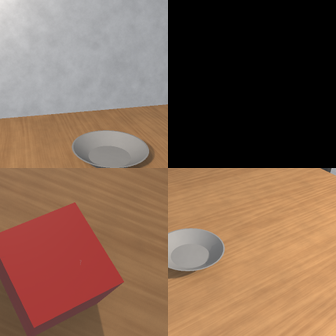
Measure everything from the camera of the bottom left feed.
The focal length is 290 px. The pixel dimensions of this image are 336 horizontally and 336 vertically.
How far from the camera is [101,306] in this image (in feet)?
0.75

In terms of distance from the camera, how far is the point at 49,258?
0.17m

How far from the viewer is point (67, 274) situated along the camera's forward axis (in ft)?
0.56

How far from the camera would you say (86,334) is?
0.718ft

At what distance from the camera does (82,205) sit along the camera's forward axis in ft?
0.86

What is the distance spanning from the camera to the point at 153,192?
28.5 cm

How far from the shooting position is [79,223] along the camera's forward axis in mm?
184

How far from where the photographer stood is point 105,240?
253 millimetres
